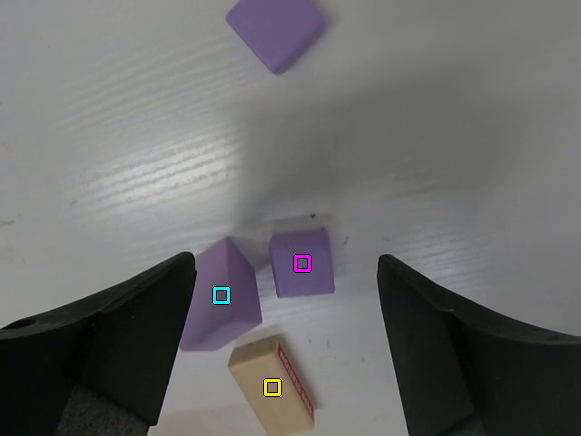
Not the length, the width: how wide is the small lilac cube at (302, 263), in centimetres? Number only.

3.0

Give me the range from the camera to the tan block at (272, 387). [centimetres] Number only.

19.8

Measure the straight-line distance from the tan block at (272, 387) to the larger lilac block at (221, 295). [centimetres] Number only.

7.4

